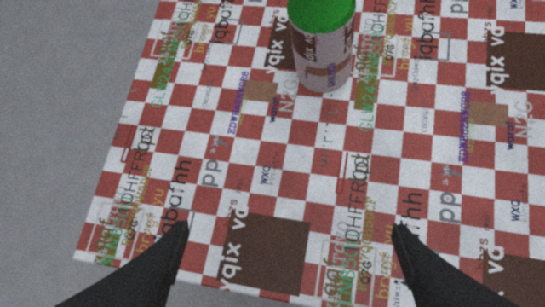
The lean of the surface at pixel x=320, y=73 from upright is 0 degrees.
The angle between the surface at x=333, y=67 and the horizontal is 90 degrees.
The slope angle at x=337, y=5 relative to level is 0 degrees.
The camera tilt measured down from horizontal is 68 degrees.
